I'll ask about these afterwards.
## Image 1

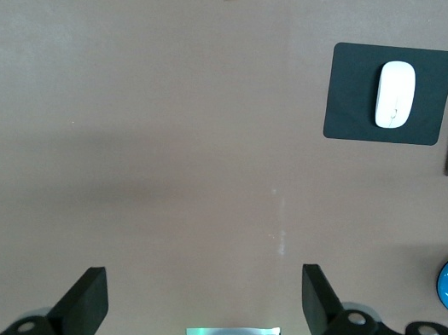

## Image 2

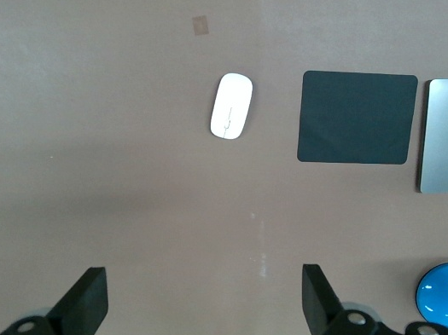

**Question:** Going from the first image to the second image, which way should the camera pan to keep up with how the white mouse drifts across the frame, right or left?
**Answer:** left

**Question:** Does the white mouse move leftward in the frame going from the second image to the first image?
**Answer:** no

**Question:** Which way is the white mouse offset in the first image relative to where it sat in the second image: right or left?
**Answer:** right

